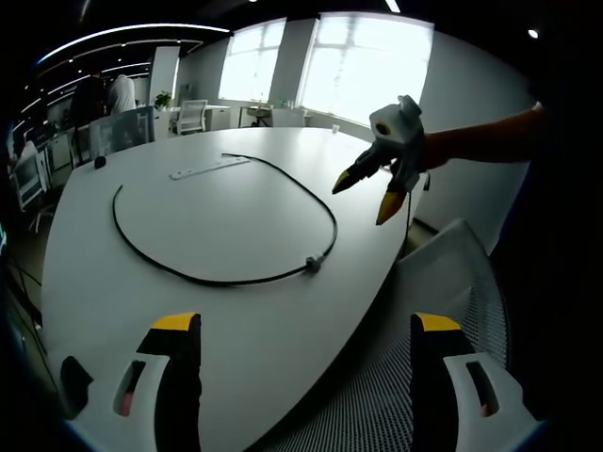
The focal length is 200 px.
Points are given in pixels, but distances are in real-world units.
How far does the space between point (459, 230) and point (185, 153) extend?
902 mm

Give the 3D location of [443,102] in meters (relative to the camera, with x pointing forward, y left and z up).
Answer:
(1.519, -1.573, 1.444)

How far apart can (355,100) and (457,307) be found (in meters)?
2.83

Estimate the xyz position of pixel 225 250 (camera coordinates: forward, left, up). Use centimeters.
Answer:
(31.6, 13.4, -3.7)

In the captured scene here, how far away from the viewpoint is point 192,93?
4.46 metres

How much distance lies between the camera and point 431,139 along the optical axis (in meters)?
0.26

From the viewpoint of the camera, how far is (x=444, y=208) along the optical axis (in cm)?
204.0

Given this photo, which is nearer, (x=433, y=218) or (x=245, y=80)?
(x=433, y=218)

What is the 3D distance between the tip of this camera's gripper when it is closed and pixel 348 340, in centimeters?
15.8

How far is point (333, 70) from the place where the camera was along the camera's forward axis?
7.269 feet

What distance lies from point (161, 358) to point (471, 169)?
2.64 m

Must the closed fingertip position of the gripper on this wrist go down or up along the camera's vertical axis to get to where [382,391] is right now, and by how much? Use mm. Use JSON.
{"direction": "down", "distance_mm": 111}

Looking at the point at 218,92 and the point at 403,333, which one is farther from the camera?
the point at 218,92

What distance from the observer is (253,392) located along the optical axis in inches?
6.12

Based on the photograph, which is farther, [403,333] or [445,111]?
[445,111]

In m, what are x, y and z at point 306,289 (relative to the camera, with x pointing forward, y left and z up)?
(0.291, -0.002, -0.092)

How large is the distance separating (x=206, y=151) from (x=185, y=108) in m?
2.73

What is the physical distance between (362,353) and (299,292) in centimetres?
12.9

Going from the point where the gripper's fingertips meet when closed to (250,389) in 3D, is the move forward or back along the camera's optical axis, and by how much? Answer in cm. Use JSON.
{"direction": "forward", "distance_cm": 4.2}

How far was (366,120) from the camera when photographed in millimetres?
2298

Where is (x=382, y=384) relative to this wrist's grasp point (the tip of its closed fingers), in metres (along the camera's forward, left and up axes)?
(0.039, -0.079, -0.110)

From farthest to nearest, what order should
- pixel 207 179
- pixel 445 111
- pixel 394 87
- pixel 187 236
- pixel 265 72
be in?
pixel 265 72 → pixel 394 87 → pixel 445 111 → pixel 207 179 → pixel 187 236

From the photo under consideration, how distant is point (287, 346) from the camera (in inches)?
8.37

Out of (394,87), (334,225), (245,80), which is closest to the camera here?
(334,225)

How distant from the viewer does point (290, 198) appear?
0.51m

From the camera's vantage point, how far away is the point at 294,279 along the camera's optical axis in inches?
11.90

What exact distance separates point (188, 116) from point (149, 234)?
10.756ft
